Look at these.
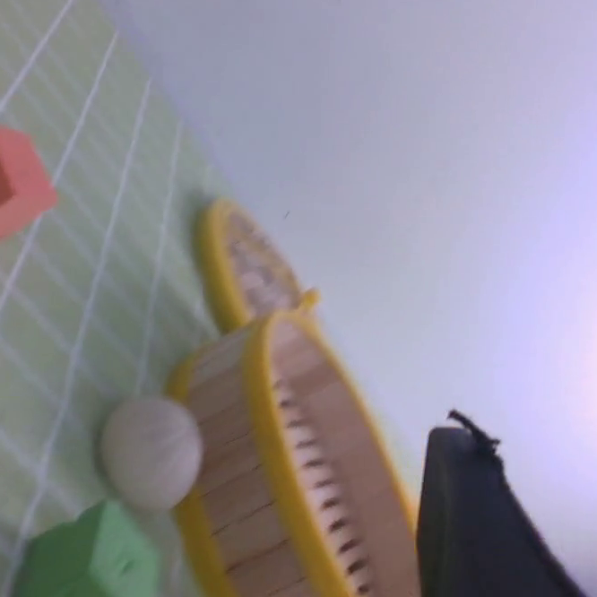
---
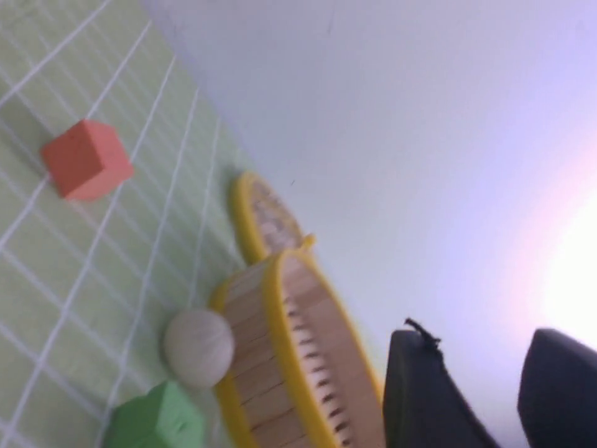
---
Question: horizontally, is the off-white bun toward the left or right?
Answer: left

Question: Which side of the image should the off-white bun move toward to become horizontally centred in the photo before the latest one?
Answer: right

